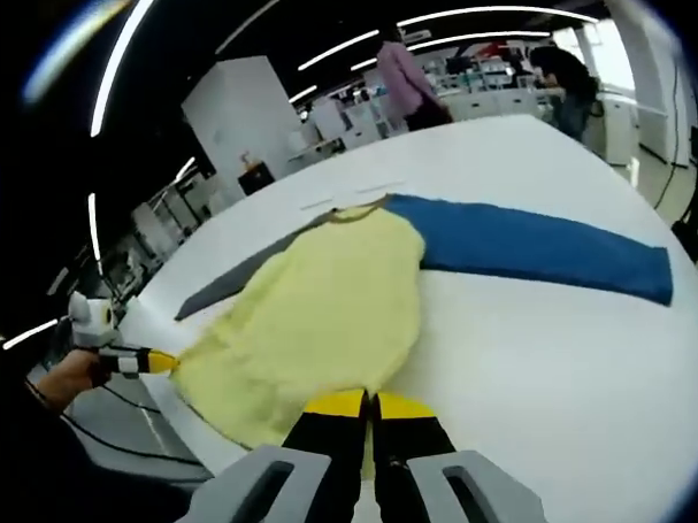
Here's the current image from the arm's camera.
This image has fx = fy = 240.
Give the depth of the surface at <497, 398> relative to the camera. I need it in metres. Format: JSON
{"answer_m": 0.119}
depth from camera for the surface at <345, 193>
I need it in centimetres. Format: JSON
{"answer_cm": 57.0}
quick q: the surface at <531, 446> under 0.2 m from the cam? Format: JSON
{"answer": true}
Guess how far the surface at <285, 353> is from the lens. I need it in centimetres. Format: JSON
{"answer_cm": 22.0}
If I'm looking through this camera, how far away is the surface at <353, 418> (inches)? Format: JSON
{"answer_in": 3.1}
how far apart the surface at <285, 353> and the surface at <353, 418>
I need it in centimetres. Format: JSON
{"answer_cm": 15.7}
